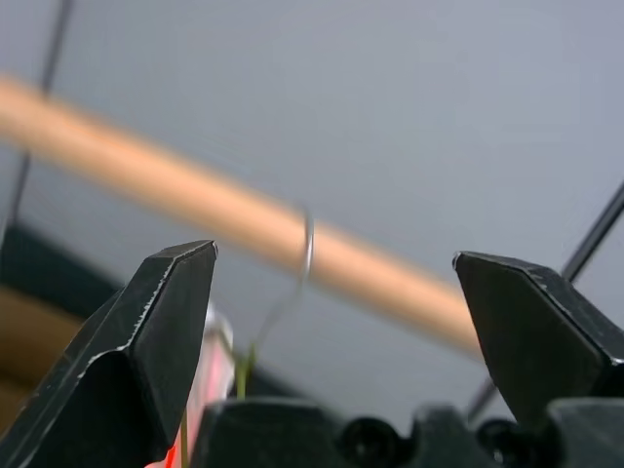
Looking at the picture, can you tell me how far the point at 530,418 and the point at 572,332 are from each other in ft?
0.070

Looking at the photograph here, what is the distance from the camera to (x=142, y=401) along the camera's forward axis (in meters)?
0.064

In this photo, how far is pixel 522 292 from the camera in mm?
79

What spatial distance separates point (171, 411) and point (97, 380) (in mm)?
18

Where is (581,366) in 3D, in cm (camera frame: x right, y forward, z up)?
(4.6, 6.3, -2.2)

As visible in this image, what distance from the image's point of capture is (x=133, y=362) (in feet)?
0.197

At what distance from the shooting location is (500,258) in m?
0.092

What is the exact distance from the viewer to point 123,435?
6.3cm

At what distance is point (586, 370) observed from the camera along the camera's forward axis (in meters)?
0.063

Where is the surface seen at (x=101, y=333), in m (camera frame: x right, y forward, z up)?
(-0.033, 0.061, -0.016)

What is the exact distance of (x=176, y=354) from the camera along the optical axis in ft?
0.248

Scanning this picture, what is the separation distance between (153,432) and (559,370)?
0.073m

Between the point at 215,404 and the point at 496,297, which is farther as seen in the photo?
the point at 496,297

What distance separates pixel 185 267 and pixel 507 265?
0.233ft

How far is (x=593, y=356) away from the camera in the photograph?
0.204 feet

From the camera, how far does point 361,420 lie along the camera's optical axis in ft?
0.196

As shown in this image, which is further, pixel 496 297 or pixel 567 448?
pixel 496 297

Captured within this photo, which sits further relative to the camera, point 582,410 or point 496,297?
point 496,297

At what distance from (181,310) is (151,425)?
0.022m

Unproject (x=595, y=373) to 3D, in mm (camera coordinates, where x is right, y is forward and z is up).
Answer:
(47, 62, -23)

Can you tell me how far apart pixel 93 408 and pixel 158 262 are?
29 millimetres
